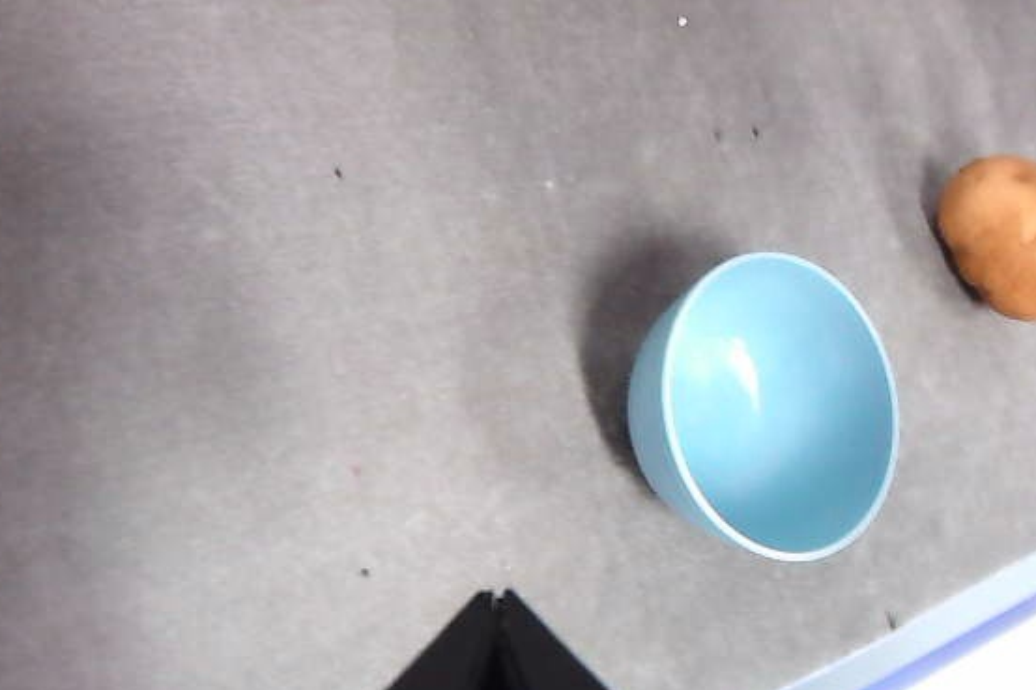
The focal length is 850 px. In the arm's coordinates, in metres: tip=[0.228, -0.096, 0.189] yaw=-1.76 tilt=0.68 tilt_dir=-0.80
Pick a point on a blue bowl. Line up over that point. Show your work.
Blue bowl: pixel (767, 402)
Where the gripper would land: (271, 627)
Error right in the picture ≈ 0.217 m
Error up in the picture ≈ 0.097 m
Picture right, in the arm's axes = (cos(yaw), sin(yaw)) = (cos(-1.76), sin(-1.76)) = (-0.188, -0.982)
Picture up, in the arm's axes = (-sin(yaw), cos(yaw)) = (0.982, -0.188)
Move = error right · picture right + error up · picture up = 0.217 · (-0.188, -0.982) + 0.097 · (0.982, -0.188) = (0.054, -0.231) m
New position = tip + move = (0.228, -0.096) + (0.054, -0.231) = (0.282, -0.327) m
Distance to move = √(0.054² + (-0.231)²) = 0.237 m
Already lined up (within 0.02 m)? 0.237 ≥ 0.02, so no
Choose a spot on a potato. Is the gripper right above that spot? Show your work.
Potato: pixel (1012, 234)
Where the gripper would land: (271, 627)
Error right in the picture ≈ 0.358 m
Error up in the picture ≈ 0.193 m
Picture right, in the arm's axes = (cos(yaw), sin(yaw)) = (cos(-1.76), sin(-1.76)) = (-0.188, -0.982)
Picture up, in the arm's axes = (-sin(yaw), cos(yaw)) = (0.982, -0.188)
Move = error right · picture right + error up · picture up = 0.358 · (-0.188, -0.982) + 0.193 · (0.982, -0.188) = (0.122, -0.388) m
New position = tip + move = (0.228, -0.096) + (0.122, -0.388) = (0.350, -0.484) m
Distance to move = √(0.122² + (-0.388)²) = 0.407 m
Lined up (within 0.02 m)? 0.407 ≥ 0.02, so no
